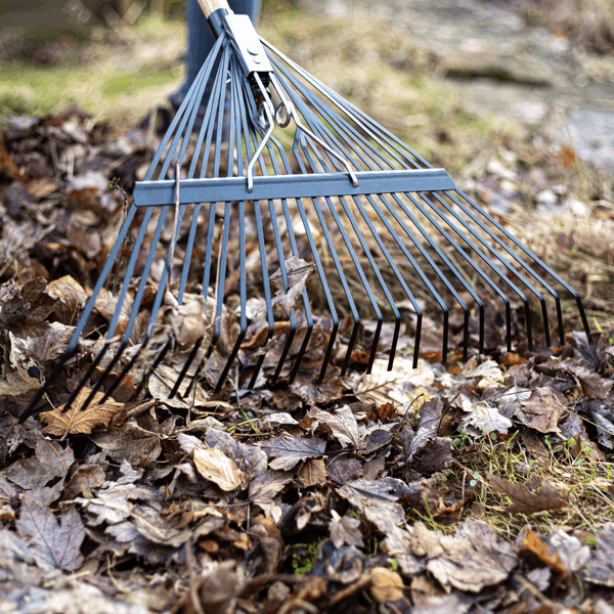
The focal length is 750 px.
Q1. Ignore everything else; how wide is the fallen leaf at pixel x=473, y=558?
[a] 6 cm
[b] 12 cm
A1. a

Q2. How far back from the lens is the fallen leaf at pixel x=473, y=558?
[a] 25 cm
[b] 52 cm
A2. b

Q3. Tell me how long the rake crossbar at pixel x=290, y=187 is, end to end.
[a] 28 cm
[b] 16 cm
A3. a

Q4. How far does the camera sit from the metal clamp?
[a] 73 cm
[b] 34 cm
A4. a

